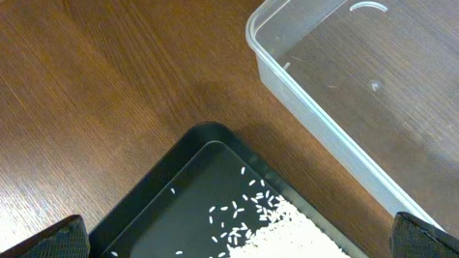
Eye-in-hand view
The distance from the fingertips to the shallow black tray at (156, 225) is 21.8 cm.
